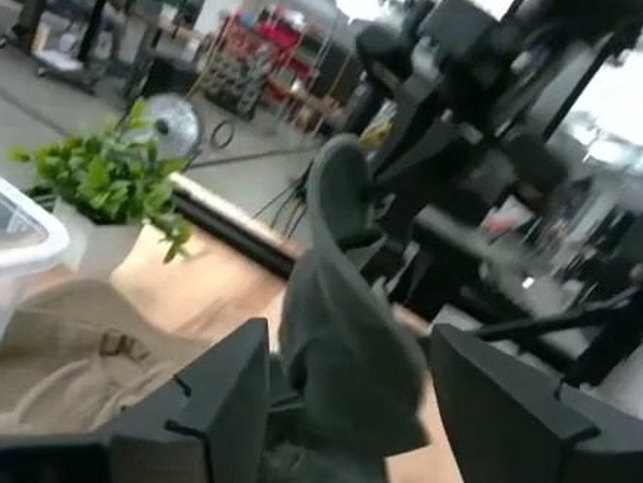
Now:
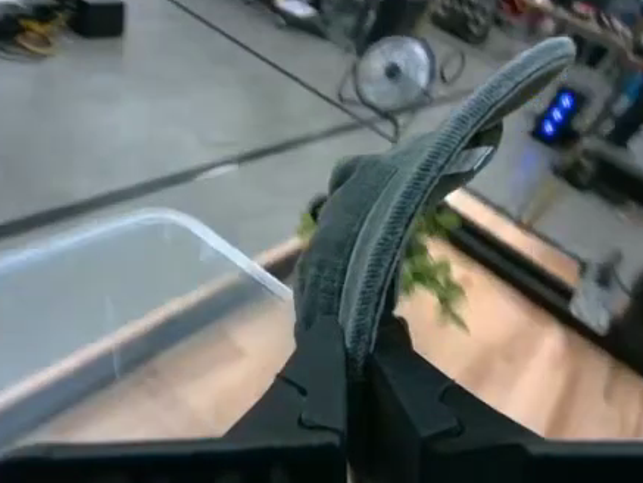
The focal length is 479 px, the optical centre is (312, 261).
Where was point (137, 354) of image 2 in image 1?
out of view
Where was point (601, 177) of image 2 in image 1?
hidden
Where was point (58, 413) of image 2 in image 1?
out of view
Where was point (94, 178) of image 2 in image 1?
out of view
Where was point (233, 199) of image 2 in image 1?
out of view
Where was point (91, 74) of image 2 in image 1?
out of view
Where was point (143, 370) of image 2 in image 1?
out of view
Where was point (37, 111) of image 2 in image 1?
out of view
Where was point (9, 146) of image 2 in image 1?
out of view
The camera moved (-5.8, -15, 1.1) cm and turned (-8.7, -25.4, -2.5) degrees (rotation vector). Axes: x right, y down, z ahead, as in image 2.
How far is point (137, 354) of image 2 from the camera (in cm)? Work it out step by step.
In image 1: out of view, so can't triangulate
Estimated depth ≈ 42.4 cm
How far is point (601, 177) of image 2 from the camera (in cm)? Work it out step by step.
In image 1: hidden, so can't triangulate
Estimated depth ≈ 90.6 cm
